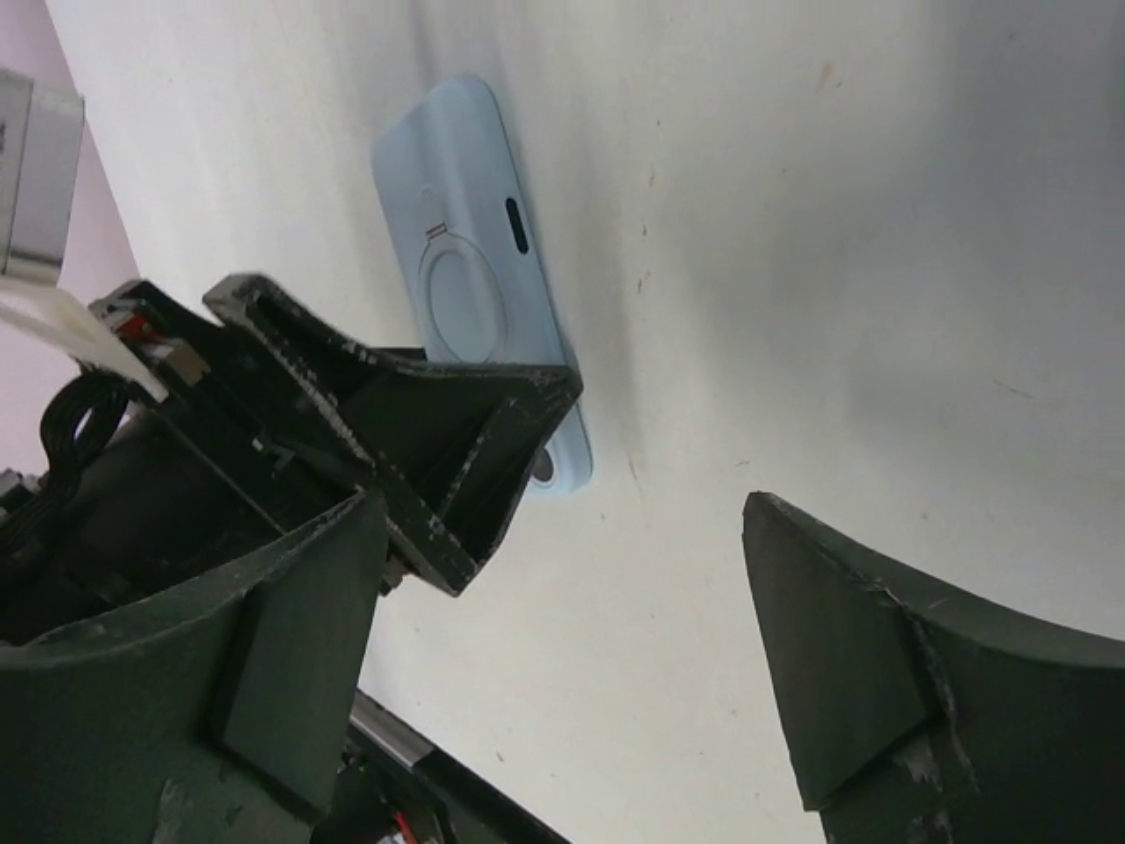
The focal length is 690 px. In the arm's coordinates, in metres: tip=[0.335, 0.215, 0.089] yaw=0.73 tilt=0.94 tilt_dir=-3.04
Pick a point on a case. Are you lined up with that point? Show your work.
Case: at (461, 264)
Going straight down, the gripper lands at: (760, 417)
Gap right in the image: about -0.128 m
Gap up in the image: about 0.028 m
Image right, in the arm's axes = (cos(yaw), sin(yaw)) = (cos(0.73), sin(0.73)) = (0.745, 0.667)
Image up, in the arm's axes = (-sin(yaw), cos(yaw)) = (-0.667, 0.745)
Move = gap right * image right + gap up * image up = -0.128 * (0.745, 0.667) + 0.028 * (-0.667, 0.745) = (-0.114, -0.065) m
New position = tip + move = (0.335, 0.215) + (-0.114, -0.065) = (0.221, 0.150) m
Length of the move = sqrt((-0.114)^2 + (-0.065)^2) = 0.131 m
Lined up (within 0.02 m)? 0.131 >= 0.02, so no
